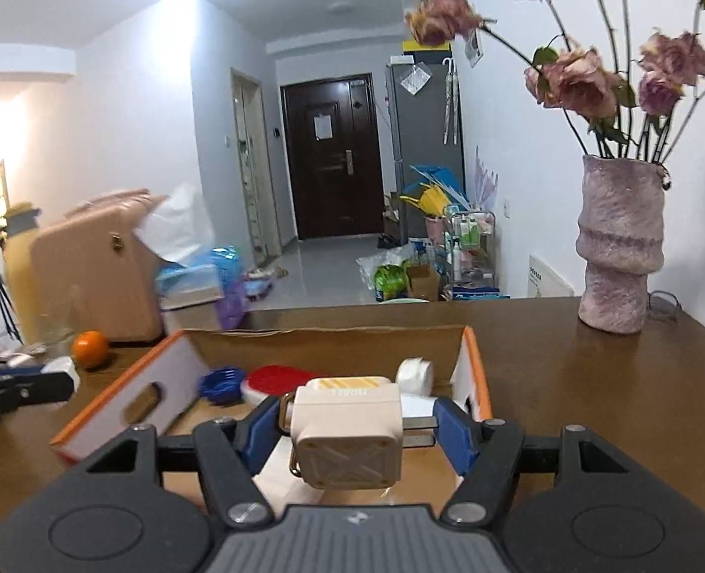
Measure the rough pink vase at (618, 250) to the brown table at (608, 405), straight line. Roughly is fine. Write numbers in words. Twenty centimetres.
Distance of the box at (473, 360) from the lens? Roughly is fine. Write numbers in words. Twenty-nine centimetres.
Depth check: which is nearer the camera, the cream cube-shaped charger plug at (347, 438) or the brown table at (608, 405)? The cream cube-shaped charger plug.
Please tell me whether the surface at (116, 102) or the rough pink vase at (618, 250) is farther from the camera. The surface at (116, 102).
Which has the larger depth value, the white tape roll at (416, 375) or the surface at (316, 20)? The surface at (316, 20).
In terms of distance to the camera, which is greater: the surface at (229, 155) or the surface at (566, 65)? The surface at (229, 155).
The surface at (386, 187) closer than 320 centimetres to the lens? Nope.
